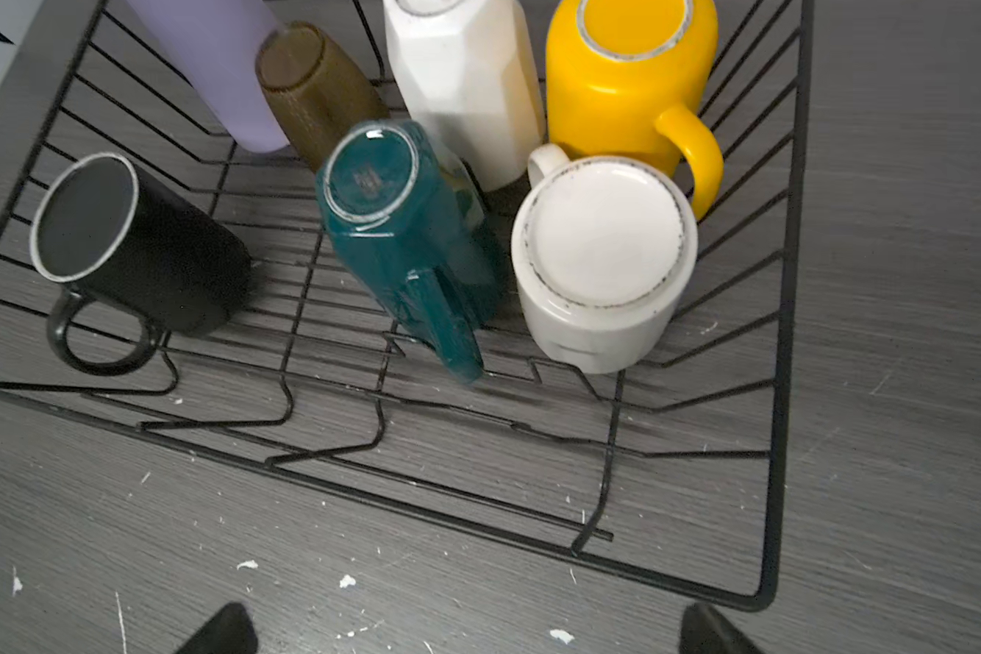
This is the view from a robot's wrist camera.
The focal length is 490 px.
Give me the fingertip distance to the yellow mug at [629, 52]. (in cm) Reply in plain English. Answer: The distance from the fingertips to the yellow mug at [629, 52] is 22.9 centimetres.
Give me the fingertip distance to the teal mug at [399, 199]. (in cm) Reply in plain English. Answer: The distance from the fingertips to the teal mug at [399, 199] is 16.5 centimetres.
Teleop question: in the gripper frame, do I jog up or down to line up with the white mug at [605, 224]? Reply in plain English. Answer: In the gripper's frame, pointing straight at the white mug at [605, 224] requires the gripper to move up.
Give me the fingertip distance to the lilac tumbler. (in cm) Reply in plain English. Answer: The distance from the fingertips to the lilac tumbler is 36.3 centimetres.
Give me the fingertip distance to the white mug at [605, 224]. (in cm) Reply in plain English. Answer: The distance from the fingertips to the white mug at [605, 224] is 17.6 centimetres.
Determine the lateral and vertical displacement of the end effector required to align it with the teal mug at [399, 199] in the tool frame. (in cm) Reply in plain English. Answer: In the gripper's own frame, pointing the fingers straight at the teal mug at [399, 199] calls for a shift of 2.7 centimetres left and 4.3 centimetres up.
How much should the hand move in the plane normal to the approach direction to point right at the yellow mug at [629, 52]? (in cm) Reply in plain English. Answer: The alignment correction needed for the yellow mug at [629, 52] in the gripper's own frame is 7.6 centimetres right and 9.7 centimetres up.
